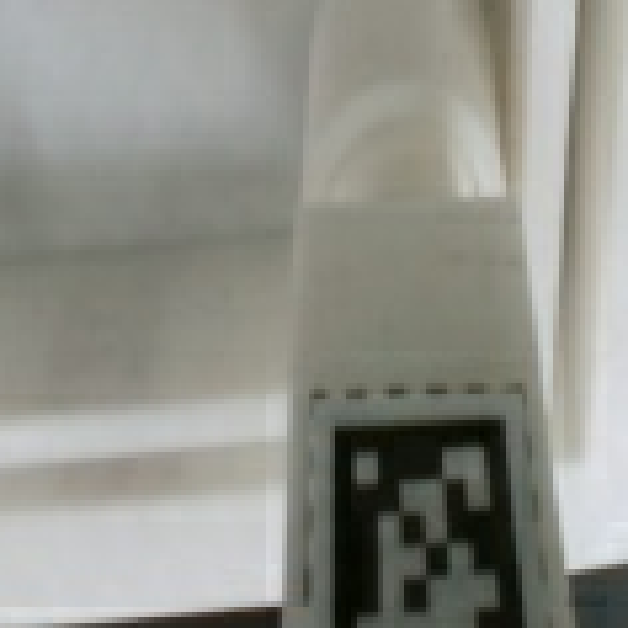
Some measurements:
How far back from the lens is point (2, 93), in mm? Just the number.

161

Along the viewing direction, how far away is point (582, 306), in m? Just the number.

0.138

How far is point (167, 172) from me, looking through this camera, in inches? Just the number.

6.5

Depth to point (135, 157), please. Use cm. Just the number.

16.5

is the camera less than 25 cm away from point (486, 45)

yes

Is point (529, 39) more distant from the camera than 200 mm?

no

